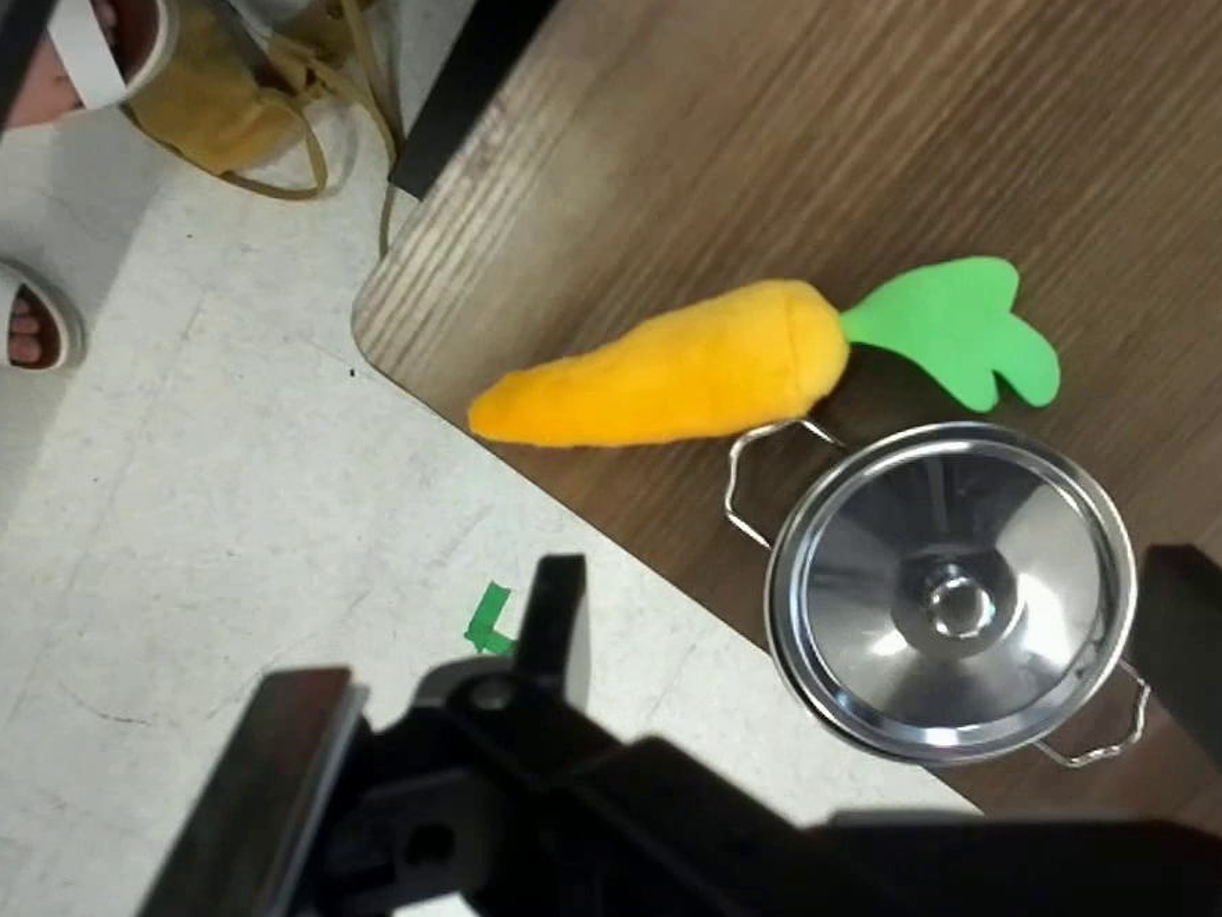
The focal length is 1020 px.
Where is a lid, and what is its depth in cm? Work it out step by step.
Position in the image: (951, 590)
Edges: (824, 718), (1075, 467)
Span in the image = √((1075 − 824)² + (718 − 467)²) = 355 px
True span ≈ 9.9 cm
Depth = focal length × true span ÷ span in the image = 1020 × 9.9 ÷ 355 = 28.4 cm
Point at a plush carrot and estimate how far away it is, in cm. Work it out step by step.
Position in the image: (723, 369)
Edges: (472, 430), (843, 332)
Span in the image = √((843 − 472)² + (430 − 332)²) = 384 px
True span ≈ 11.1 cm
Depth = focal length × true span ÷ span in the image = 1020 × 11.1 ÷ 384 = 29.5 cm
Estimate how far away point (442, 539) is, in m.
1.049
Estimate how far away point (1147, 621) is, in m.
0.159
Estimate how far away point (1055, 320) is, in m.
0.299
